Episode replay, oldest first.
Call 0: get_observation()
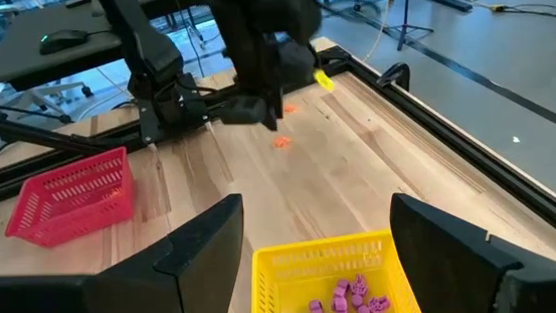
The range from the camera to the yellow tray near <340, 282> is 345 mm.
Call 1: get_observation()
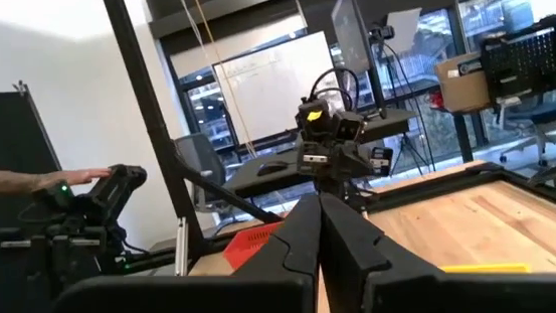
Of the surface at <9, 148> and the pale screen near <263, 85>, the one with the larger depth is the pale screen near <263, 85>.
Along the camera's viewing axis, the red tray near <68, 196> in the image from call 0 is 529 mm out.
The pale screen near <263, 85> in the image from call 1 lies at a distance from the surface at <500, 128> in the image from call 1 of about 2507 mm.
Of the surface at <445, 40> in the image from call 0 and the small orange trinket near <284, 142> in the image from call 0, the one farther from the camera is the surface at <445, 40> in the image from call 0.
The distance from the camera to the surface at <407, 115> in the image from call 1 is 1158 mm.
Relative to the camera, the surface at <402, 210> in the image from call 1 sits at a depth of 714 mm.
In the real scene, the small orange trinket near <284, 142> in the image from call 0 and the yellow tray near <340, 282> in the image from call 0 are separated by 266 mm, point to point.
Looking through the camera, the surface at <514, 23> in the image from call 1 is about 3340 mm away.
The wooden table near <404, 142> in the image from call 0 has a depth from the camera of 500 mm.
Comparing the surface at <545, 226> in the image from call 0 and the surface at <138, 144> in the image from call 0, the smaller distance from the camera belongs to the surface at <545, 226> in the image from call 0.
